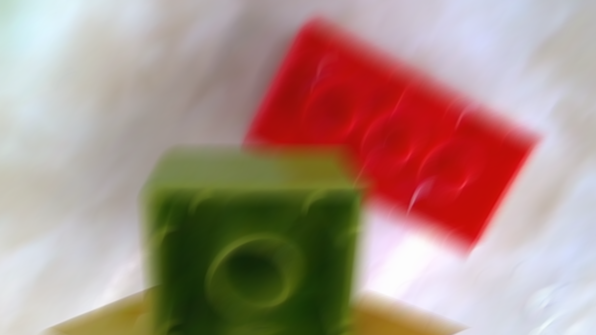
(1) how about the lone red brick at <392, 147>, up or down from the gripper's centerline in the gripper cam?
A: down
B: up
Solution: B
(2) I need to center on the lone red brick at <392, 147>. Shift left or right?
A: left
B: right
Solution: B
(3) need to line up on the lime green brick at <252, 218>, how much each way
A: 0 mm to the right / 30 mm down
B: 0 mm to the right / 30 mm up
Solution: B
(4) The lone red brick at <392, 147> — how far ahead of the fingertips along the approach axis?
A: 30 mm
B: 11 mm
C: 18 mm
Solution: A
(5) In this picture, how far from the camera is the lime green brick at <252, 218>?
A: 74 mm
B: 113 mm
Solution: A
